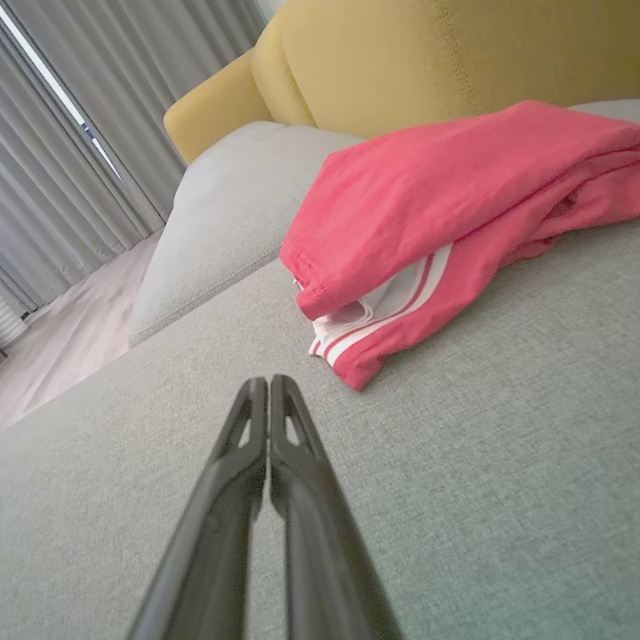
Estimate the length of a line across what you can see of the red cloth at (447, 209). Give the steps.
Physical span ~ 19.2 cm
Edges: (297, 301), (602, 116)
Apparent span = sqrt((602 - 297)**2 + (301 - 116)**2) = 357 px
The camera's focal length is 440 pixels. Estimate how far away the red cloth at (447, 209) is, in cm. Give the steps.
Distance = focal length * physical span / apparent span = 440 * 19.2 / 357 = 23.7 cm
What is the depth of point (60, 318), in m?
2.948
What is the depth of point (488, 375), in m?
0.199
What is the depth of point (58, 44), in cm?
298.6
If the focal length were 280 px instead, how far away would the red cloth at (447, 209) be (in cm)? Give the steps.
Distance = focal length * physical span / apparent span = 280 * 19.2 / 357 = 15.1 cm
